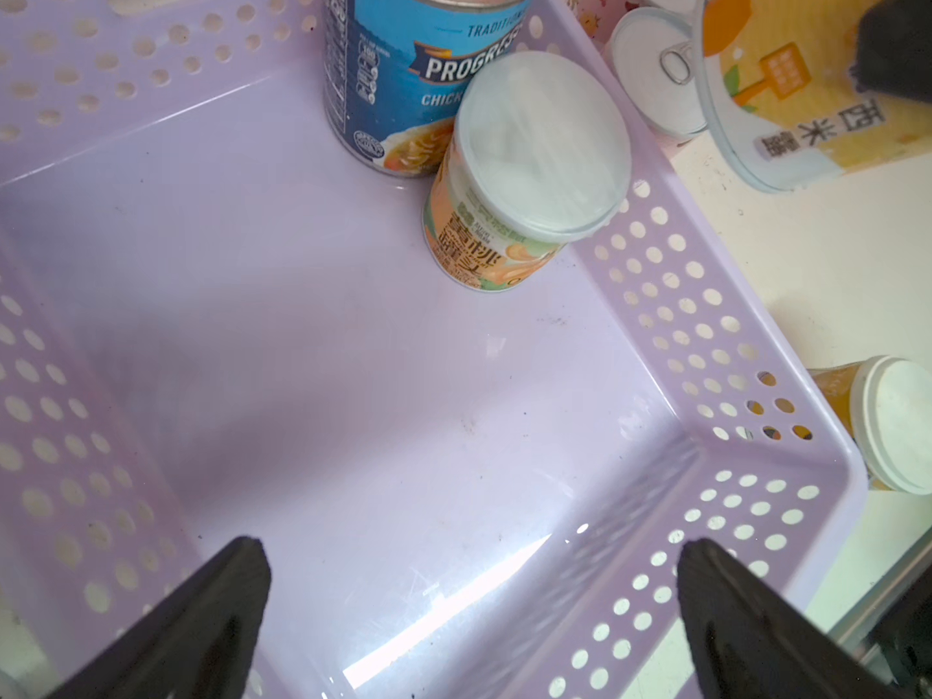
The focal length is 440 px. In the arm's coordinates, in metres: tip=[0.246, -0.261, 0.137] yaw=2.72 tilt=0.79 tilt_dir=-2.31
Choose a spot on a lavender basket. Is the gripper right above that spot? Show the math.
Lavender basket: pixel (173, 349)
Spot straight below the gripper: (393, 498)
Offset right in the image ≈ -0.100 m
Offset up in the image ≈ 0.062 m
Image right, in the arm's axes = (cos(yaw), sin(yaw)) = (cos(2.72), sin(2.72)) = (-0.912, 0.409)
Image up, in the arm's axes = (-sin(yaw), cos(yaw)) = (-0.409, -0.912)
Move = offset right × image right + offset up × image up = -0.100 × (-0.912, 0.409) + 0.062 × (-0.409, -0.912) = (0.066, -0.097) m
Goal = tip + move = (0.246, -0.261) + (0.066, -0.097) = (0.312, -0.358) m
Length of the move = √(0.066² + (-0.097)²) = 0.117 m
Lined up (within 0.02 m)? 0.117 ≥ 0.02, so no
